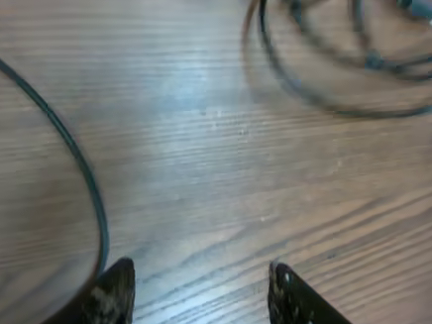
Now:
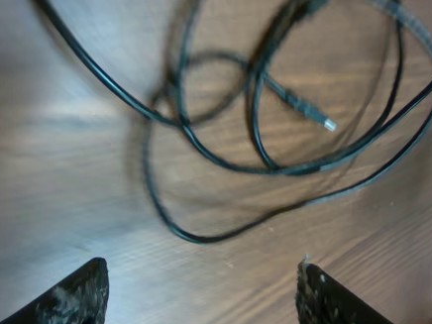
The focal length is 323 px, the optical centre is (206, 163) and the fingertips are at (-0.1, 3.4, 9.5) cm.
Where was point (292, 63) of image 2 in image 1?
out of view
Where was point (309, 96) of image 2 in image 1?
out of view
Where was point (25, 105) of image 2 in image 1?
out of view
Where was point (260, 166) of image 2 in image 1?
[366, 61]
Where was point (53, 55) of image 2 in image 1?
out of view
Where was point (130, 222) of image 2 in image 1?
[245, 93]
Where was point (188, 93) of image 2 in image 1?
out of view
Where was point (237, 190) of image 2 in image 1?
[338, 85]
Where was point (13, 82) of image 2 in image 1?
out of view
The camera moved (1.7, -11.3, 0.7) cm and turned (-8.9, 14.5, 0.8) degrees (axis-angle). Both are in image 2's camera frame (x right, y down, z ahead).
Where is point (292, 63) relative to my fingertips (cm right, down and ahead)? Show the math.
In image 1: out of view, so can't triangulate
Estimated depth ≈ 22.3 cm
Right of the camera = (x - centre x) × depth / focal length = (292 - 206) × 22.3 / 323 = 5.9 cm
Down from the camera = (y - centre y) × depth / focal length = (63 - 163) × 22.3 / 323 = -6.9 cm
From the fingertips = (right, down, depth) - fingertips = (5.9, -6.9, 22.3) - (-0.1, 3.4, 9.5) = (6.0, -10.3, 12.8) cm
If I closed now, would that point be between the fingertips? no
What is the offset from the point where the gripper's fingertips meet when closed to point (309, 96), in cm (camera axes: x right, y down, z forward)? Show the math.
In image 1: out of view, so can't triangulate
Estimated depth ≈ 23.8 cm
Right of the camera = (x - centre x) × depth / focal length = (309 - 206) × 23.8 / 323 = 7.6 cm
Down from the camera = (y - centre y) × depth / focal length = (96 - 163) × 23.8 / 323 = -4.9 cm
From the fingertips = (right, down, depth) - fingertips = (7.6, -4.9, 23.8) - (-0.1, 3.4, 9.5) = (7.7, -8.3, 14.3) cm
If I closed now, would that point be between the fingertips? no
